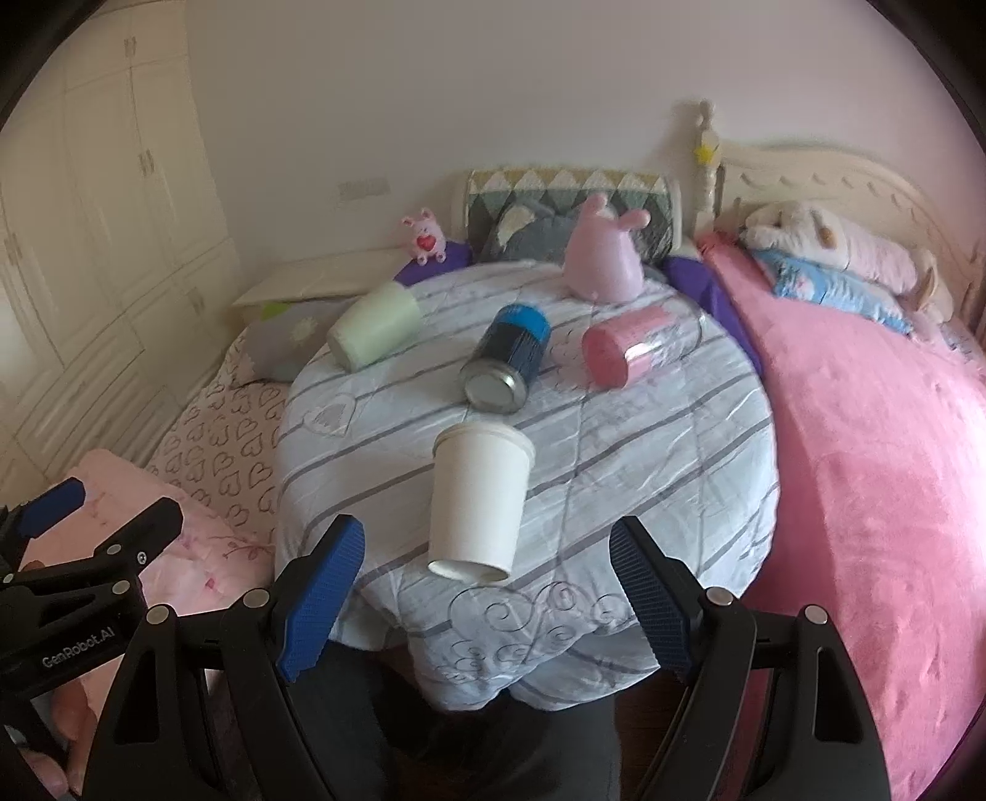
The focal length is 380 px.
In a mirror-image copy of this photo, is the white paper cup at (477, 503) to the left or right of the pink cup at (626, 347)?
right

If the image is covered over from the bottom upward, is the pink cup at (626, 347) hidden before the white paper cup at (477, 503)?
no

